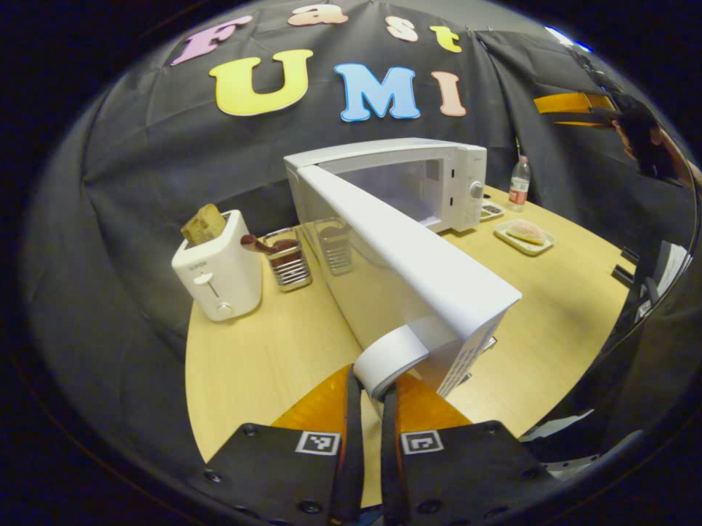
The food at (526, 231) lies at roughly 51.4 cm from the camera.
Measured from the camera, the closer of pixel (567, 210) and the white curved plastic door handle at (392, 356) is the white curved plastic door handle at (392, 356).
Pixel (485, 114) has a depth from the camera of 79.5 cm.
